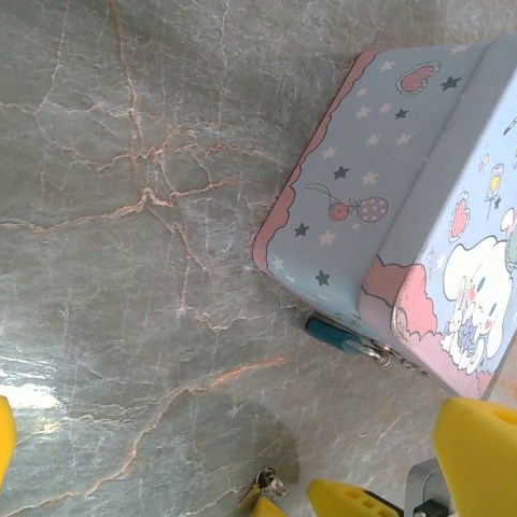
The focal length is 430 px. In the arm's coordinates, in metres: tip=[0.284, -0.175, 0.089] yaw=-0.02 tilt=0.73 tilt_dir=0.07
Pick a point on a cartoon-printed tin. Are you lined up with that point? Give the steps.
Cartoon-printed tin: pixel (413, 225)
Spot straight below the gripper: (75, 296)
Offset right in the image ≈ 0.099 m
Offset up in the image ≈ 0.019 m
Image right, in the arm's axes = (cos(yaw), sin(yaw)) = (cos(-0.02), sin(-0.02)) = (1.000, -0.020)
Image up, in the arm's axes = (-sin(yaw), cos(yaw)) = (0.020, 1.000)
Move = offset right × image right + offset up × image up = 0.099 × (1.000, -0.020) + 0.019 × (0.020, 1.000) = (0.099, 0.017) m
New position = tip + move = (0.284, -0.175) + (0.099, 0.017) = (0.383, -0.158) m
Distance to move = √(0.099² + 0.017²) = 0.100 m
Lined up (within 0.02 m)? 0.100 ≥ 0.02, so no
